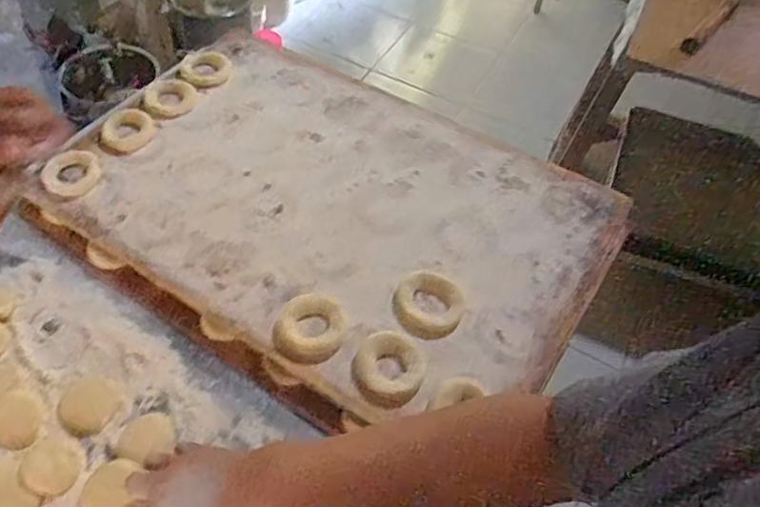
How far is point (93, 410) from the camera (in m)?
0.562
